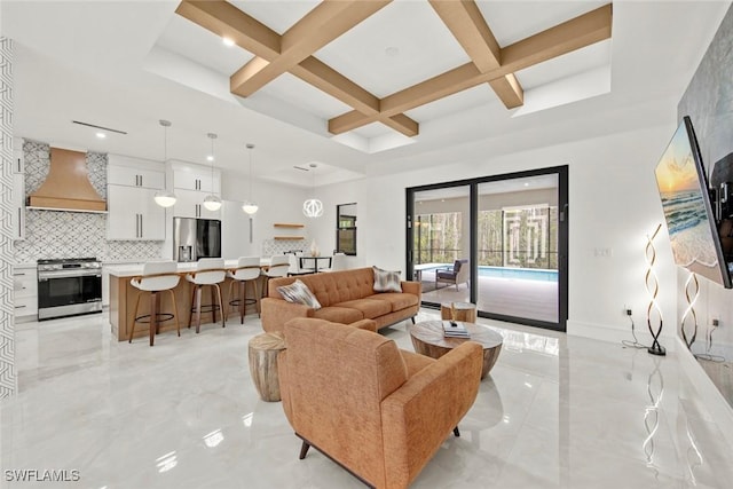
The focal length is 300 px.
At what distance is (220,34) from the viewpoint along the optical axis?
2.41 m

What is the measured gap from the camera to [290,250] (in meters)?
8.41

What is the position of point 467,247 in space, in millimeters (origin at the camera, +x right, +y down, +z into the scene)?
(1819, 62, 5328)

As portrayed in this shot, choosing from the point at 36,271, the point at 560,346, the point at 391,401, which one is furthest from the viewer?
the point at 36,271

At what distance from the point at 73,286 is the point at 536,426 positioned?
6.76 meters

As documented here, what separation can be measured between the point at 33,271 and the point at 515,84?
7.37 m

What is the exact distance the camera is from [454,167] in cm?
535

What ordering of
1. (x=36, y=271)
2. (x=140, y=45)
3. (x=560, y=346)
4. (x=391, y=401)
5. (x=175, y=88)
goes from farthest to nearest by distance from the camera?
(x=36, y=271), (x=560, y=346), (x=175, y=88), (x=140, y=45), (x=391, y=401)

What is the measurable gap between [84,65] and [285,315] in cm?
293

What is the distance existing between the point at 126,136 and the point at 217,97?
8.18 feet

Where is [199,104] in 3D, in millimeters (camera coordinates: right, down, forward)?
(-1890, -1585, 3367)

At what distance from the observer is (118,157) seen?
545cm

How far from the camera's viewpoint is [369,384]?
4.17 feet

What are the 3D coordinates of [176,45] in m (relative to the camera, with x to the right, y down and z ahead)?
(-1.77, -1.86, 2.77)

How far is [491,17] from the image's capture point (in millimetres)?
2416

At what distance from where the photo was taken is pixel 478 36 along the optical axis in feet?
7.72

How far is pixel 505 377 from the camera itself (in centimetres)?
282

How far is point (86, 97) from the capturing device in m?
3.34

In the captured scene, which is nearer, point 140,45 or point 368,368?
point 368,368

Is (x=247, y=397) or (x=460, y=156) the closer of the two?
(x=247, y=397)

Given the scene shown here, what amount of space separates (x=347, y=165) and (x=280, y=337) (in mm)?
4116

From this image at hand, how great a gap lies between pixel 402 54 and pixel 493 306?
166 inches

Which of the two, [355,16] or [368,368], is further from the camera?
[355,16]
